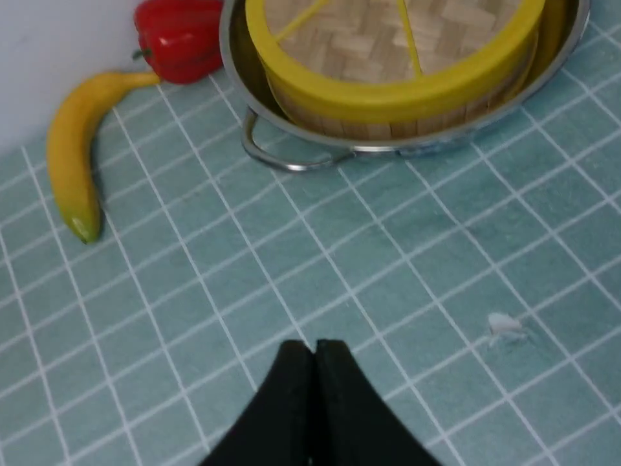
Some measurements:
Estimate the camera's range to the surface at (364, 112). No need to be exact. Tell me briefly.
16 inches from the camera.
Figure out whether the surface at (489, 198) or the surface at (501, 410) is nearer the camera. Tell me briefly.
Closer: the surface at (501, 410)
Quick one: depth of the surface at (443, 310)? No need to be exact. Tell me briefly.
It's 16 inches away.
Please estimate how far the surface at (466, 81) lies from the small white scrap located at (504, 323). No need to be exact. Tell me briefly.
They're about 6 inches apart.
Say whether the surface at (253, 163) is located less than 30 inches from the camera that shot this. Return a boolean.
True
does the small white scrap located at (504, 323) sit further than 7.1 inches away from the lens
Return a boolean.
True
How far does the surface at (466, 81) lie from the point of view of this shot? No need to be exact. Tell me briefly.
15 inches or so.
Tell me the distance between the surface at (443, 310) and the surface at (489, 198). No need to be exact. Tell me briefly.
Roughly 4 inches.
